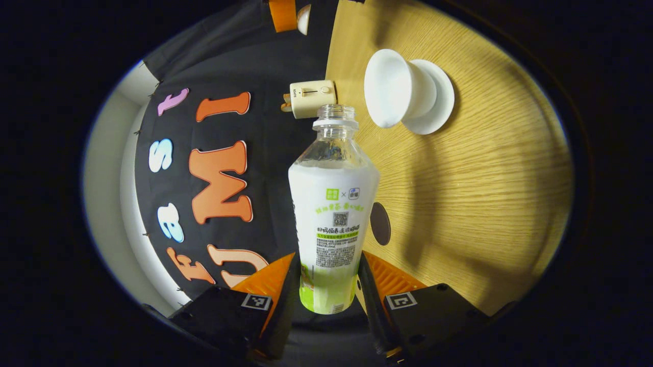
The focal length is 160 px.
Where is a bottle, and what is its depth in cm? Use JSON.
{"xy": [332, 214], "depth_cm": 8.5}
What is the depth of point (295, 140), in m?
0.657
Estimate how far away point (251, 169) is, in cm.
61.8
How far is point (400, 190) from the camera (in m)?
0.232
